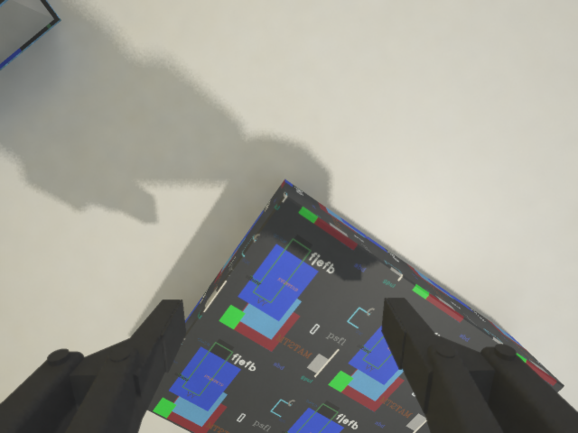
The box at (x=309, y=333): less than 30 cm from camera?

Yes.

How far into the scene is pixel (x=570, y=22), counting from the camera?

14.5 cm.

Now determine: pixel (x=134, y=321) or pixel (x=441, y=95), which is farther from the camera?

Pixel (x=134, y=321).

